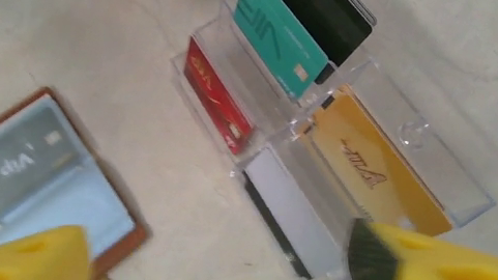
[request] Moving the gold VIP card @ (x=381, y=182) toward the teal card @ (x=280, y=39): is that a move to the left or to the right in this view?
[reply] left
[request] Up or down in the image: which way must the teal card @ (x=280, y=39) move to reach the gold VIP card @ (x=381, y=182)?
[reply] down
